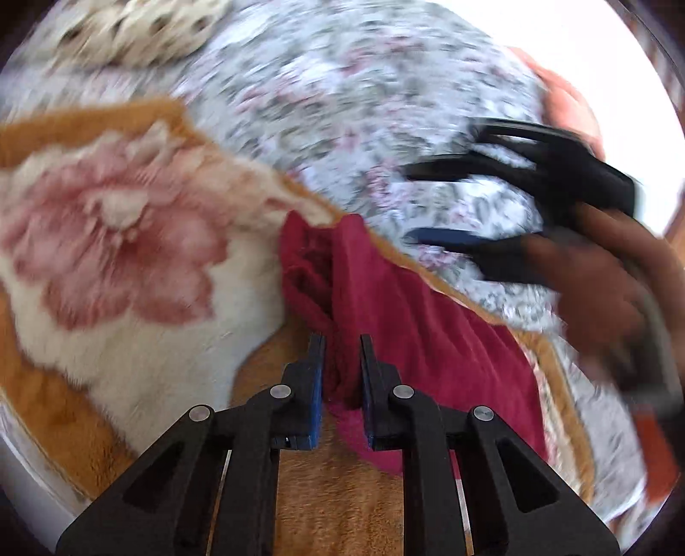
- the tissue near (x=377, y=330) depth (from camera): Not in view.
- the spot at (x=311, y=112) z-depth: 39.9 centimetres.
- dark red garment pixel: (x=427, y=325)
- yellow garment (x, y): Not in frame.
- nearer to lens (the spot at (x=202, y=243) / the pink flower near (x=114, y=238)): The pink flower near (x=114, y=238).
